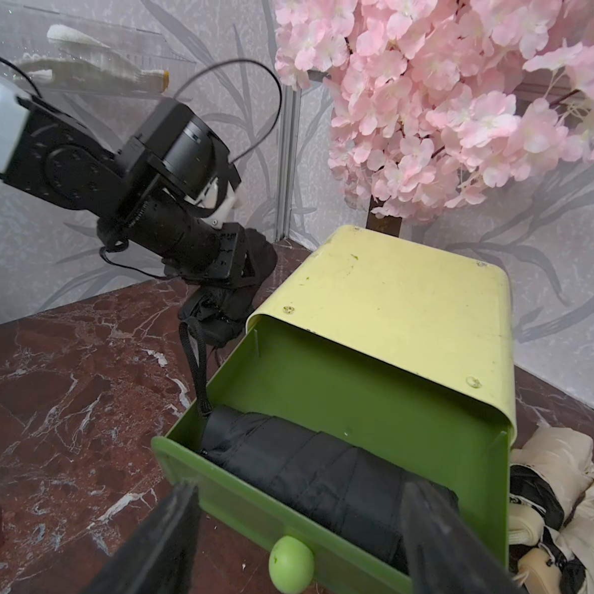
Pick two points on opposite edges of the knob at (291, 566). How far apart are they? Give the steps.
True span ≈ 2.4 cm
Endpoints: (270, 556), (313, 577)
Apparent span = √((313 − 270)² + (577 − 556)²) = 48 px
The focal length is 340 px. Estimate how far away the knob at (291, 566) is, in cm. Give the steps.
Distance from the camera = focal length × true span / apparent span = 340 × 2.4 / 48 = 17.0 cm
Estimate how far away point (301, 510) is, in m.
0.183
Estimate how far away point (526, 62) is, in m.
0.281
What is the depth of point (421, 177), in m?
0.379
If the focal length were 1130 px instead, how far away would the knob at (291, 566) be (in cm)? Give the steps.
Distance from the camera = focal length × true span / apparent span = 1130 × 2.4 / 48 = 56.5 cm
